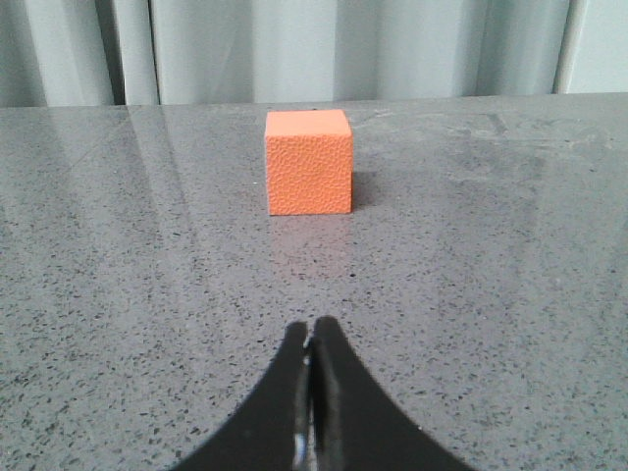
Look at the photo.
- How far does the hand have to reach forward to get level with the orange cube, in centimetres?
= 22.6
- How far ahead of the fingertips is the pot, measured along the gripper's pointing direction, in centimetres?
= not in view
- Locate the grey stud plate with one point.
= not found
